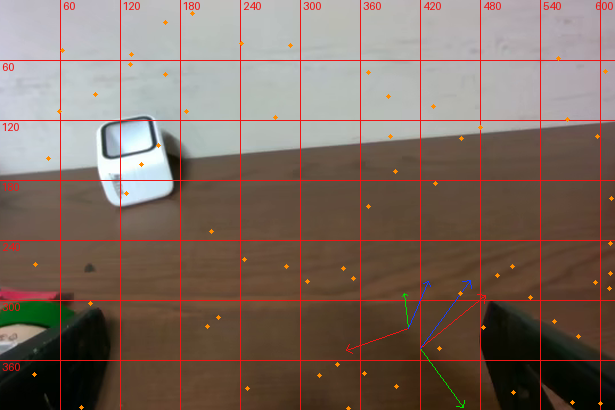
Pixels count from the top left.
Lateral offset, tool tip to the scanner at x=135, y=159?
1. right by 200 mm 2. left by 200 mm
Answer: 2.
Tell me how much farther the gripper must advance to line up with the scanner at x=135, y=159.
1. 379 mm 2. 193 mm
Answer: 1.
